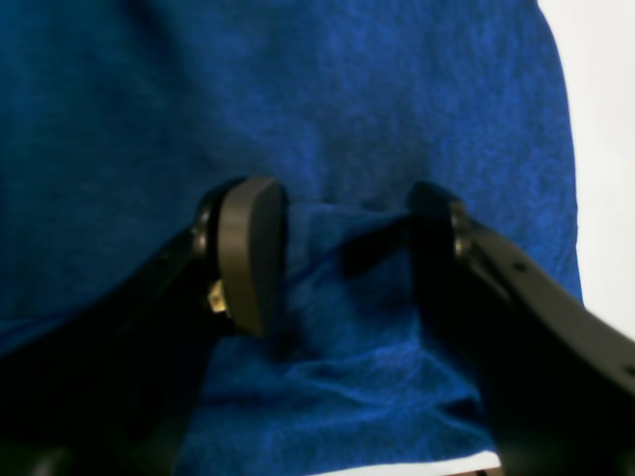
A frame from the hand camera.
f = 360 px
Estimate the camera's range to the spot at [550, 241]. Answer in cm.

12.7 cm

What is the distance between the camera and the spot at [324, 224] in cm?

11.1 cm

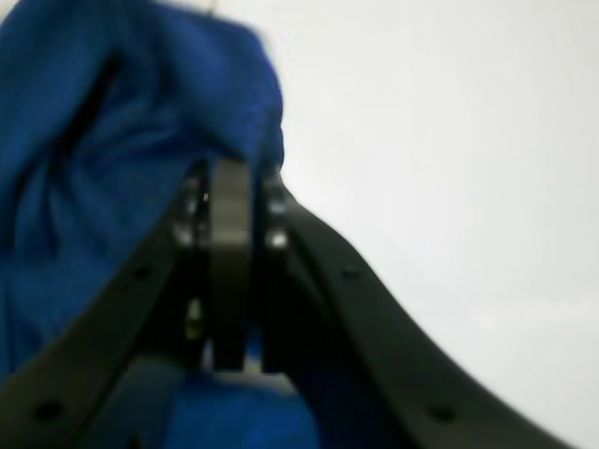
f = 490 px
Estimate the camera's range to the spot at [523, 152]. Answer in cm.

18.7 cm

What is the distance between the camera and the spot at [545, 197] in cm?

18.9 cm

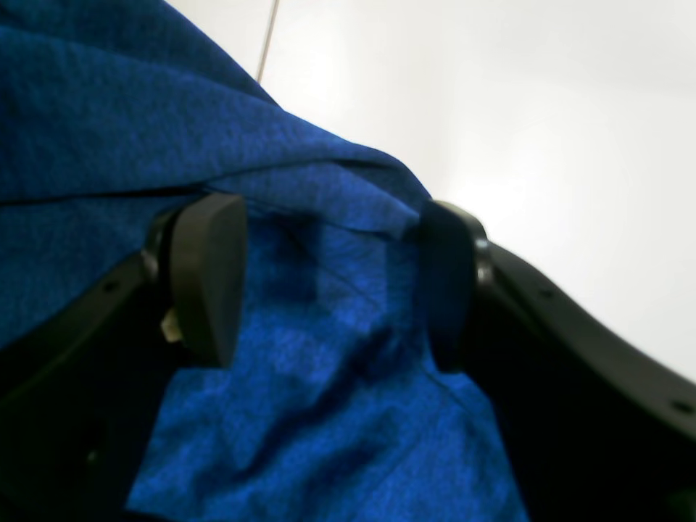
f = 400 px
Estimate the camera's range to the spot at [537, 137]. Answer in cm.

14.3 cm

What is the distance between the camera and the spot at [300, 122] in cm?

11.0 cm

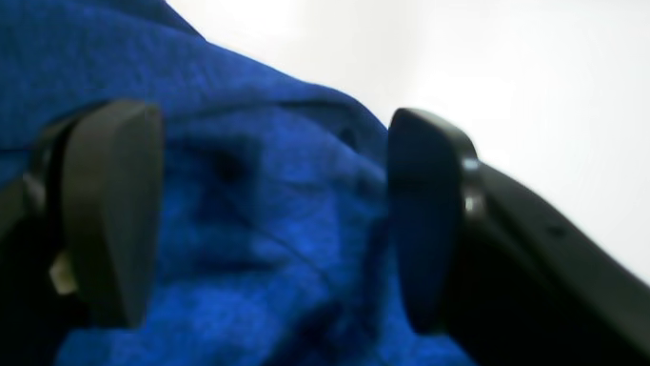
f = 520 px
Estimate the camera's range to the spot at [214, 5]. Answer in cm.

13.5 cm

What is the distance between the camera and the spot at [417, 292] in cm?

9.8 cm

